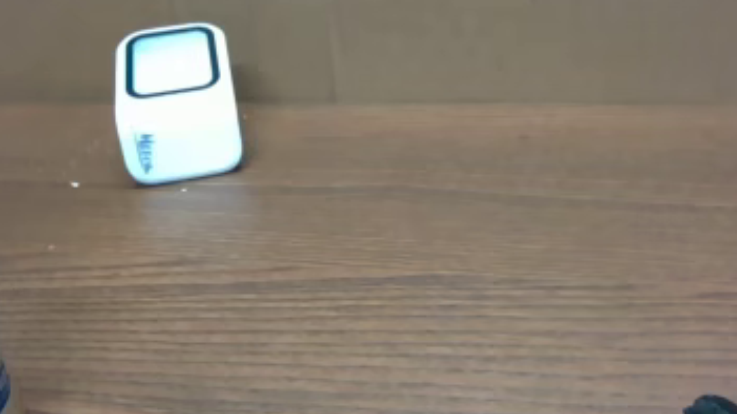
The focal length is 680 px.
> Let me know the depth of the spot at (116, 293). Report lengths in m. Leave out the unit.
0.409
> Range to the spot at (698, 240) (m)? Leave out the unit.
0.416
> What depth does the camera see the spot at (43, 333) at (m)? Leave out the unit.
0.382
